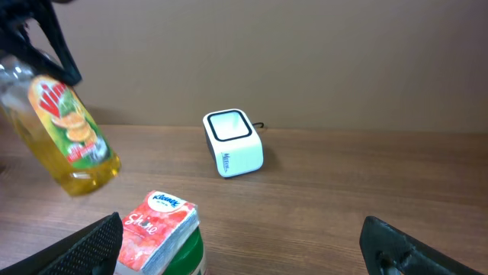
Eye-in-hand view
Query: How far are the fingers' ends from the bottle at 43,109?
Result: approx 0.215 meters
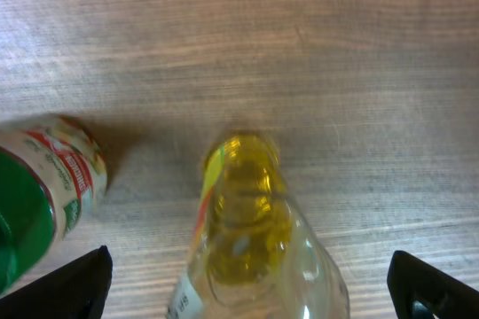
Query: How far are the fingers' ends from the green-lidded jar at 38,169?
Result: approx 0.096 meters
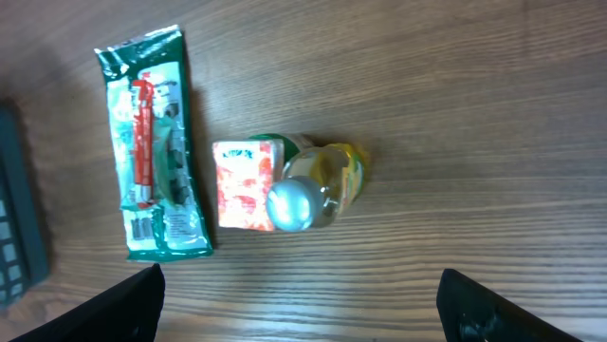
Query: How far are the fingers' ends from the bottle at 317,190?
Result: approx 0.097 meters
